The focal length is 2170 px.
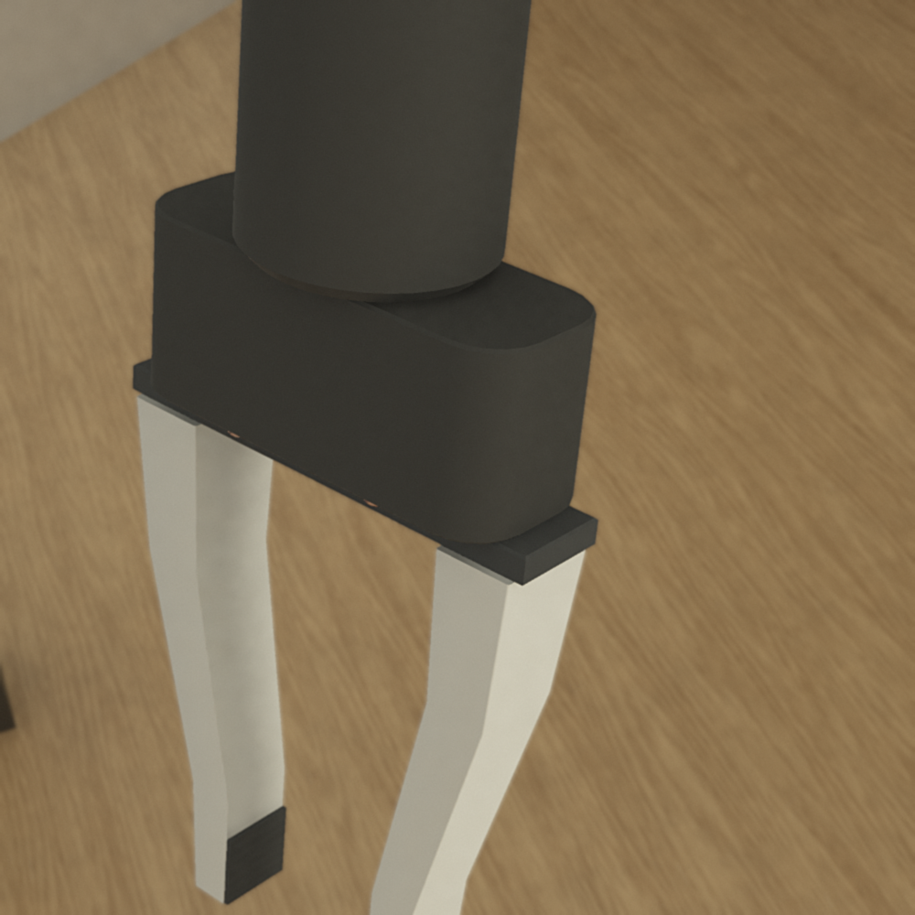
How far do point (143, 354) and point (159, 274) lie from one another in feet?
7.313

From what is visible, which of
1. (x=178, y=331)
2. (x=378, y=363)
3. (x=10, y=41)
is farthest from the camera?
(x=10, y=41)

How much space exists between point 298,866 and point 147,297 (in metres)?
1.050

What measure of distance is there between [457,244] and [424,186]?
0.013 metres

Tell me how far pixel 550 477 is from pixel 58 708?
1.761m

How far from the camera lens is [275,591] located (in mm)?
2182

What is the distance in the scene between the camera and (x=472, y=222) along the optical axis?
364 mm

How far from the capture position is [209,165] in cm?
300.3

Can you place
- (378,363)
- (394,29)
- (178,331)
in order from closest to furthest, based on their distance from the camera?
(394,29) → (378,363) → (178,331)

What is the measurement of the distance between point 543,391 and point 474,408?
1.3cm

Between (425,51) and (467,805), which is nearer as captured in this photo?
(425,51)

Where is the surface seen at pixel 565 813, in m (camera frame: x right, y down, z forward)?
(0.092, 0.306, 1.868)

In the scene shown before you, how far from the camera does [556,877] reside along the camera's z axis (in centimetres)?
180.8

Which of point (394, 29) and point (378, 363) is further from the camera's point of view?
point (378, 363)

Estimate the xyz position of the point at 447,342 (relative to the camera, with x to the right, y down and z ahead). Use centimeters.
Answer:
(-0.2, -1.9, 35.6)

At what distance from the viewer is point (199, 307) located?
394 mm

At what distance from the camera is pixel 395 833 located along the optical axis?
417 mm

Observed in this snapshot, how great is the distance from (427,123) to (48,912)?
5.259 ft

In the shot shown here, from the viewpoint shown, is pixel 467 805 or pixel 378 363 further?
pixel 467 805

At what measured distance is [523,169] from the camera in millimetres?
2867

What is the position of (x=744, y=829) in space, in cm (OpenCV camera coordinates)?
(24.1, 31.2, 182.4)

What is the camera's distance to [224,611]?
439 mm

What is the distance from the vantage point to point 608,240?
268.2 cm
